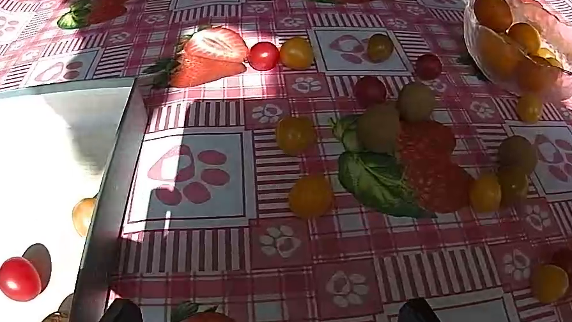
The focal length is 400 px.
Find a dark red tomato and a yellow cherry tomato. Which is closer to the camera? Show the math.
Dark red tomato: at (18, 281), depth ≈ 16.0 cm
Yellow cherry tomato: at (310, 197), depth ≈ 19.2 cm
Comparison: 16.0 < 19.2
Answer: dark red tomato
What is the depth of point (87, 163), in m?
0.225
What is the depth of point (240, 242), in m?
0.195
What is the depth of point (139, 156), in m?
0.231
